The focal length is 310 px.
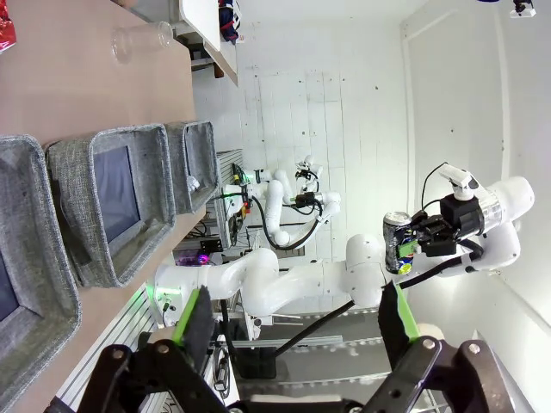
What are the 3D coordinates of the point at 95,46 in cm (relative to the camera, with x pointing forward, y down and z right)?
(43.8, -29.6, -32.7)

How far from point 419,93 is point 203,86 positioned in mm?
2393

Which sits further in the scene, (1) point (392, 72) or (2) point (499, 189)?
(1) point (392, 72)

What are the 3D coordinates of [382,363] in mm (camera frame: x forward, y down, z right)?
(3231, 1783, 1227)

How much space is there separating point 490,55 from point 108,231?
7.843ft

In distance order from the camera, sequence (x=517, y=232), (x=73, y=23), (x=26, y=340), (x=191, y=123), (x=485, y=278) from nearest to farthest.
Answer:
1. (x=26, y=340)
2. (x=73, y=23)
3. (x=191, y=123)
4. (x=517, y=232)
5. (x=485, y=278)

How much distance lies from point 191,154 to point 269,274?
0.44m

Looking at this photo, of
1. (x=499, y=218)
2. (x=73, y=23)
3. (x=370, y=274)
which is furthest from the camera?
(x=370, y=274)

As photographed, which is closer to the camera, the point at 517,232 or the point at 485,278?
the point at 517,232

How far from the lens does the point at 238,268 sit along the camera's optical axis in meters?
0.96

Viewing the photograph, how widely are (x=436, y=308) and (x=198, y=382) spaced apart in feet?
11.16

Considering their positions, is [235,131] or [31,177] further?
[235,131]

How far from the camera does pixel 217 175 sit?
3.286 feet

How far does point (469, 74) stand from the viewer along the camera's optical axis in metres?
1.95

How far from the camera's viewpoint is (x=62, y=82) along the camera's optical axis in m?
0.36

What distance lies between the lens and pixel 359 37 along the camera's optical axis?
10.084ft

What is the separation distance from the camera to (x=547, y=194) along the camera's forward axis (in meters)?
1.32

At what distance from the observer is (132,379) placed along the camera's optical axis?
92 mm

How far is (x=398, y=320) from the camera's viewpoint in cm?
11.3

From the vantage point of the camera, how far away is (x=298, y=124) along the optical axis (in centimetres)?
339.7

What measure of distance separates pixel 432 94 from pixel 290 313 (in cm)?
331.7

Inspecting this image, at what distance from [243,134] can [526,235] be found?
9.588ft

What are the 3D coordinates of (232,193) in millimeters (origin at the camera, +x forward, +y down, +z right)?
(1977, -118, -294)
